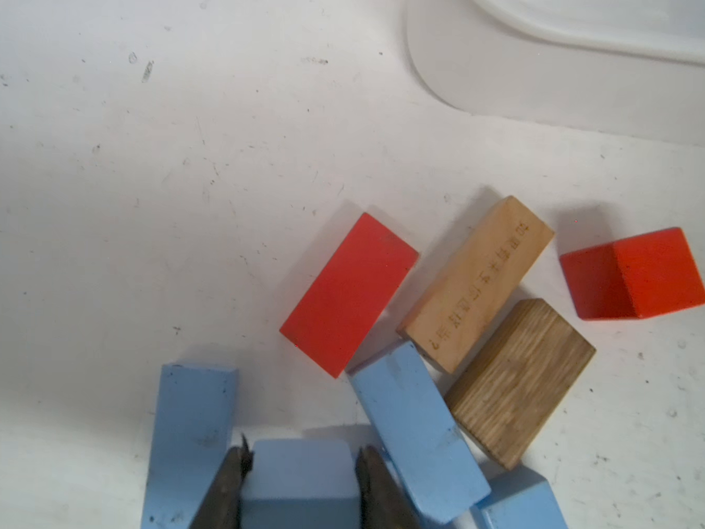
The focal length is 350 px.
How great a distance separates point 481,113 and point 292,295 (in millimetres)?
125

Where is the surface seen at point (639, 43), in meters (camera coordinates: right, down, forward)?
(0.096, -0.071, 0.136)

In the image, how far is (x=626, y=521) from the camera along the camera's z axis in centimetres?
16.6

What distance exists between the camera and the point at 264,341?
15.1 cm

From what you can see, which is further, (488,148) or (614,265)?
(488,148)

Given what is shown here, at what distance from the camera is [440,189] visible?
0.177m

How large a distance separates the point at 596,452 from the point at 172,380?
0.181 meters

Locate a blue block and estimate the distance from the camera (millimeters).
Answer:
[300,504], 74 millimeters

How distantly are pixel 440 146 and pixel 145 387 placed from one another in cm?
17.2

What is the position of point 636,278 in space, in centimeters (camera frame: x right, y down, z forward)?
(10.6, 0.5, 15.2)

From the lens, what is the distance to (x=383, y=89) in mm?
181

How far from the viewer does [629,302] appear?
0.499ft

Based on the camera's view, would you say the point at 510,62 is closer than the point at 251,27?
Yes

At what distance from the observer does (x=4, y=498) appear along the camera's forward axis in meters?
0.123

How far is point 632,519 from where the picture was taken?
166mm

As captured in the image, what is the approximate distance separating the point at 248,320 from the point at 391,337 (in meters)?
0.064

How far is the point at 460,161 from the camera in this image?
18.1 centimetres
